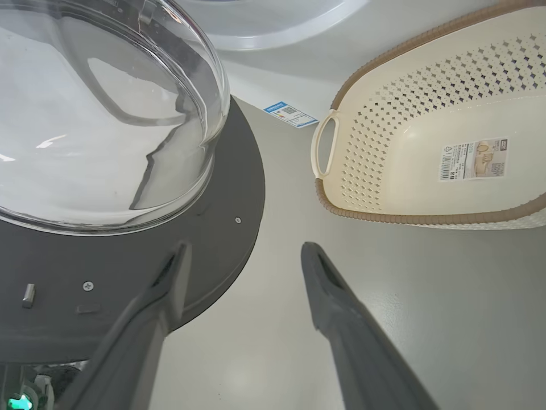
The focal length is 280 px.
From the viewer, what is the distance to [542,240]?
0.365m

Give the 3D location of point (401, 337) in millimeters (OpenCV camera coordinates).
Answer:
(201, 209, 449)

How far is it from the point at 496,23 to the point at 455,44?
0.047 meters

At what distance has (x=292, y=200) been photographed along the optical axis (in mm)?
741

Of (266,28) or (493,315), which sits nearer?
(493,315)

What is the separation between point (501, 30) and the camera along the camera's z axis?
0.348 m

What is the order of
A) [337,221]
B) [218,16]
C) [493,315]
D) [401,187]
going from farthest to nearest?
[337,221]
[401,187]
[218,16]
[493,315]

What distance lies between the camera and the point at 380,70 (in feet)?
1.478

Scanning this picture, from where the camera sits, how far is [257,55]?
487 mm

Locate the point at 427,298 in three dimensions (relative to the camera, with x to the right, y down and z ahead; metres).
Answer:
(0.234, 0.143, 0.442)

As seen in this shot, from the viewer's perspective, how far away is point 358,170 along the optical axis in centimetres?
51.9

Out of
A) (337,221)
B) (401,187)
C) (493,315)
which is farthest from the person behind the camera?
(337,221)

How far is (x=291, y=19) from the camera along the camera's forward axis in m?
0.424

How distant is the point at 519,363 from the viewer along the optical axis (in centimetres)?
34.1

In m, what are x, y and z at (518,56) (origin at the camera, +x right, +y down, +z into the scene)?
(0.292, -0.178, 0.370)

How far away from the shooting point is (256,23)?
1.443ft

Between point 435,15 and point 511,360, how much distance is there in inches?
16.73

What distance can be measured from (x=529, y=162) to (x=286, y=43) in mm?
367

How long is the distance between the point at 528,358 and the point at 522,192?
0.203 m

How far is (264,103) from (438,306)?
19.81 inches

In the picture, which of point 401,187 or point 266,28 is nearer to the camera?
point 266,28

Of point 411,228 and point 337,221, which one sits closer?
point 411,228

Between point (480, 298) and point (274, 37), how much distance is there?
1.558 feet
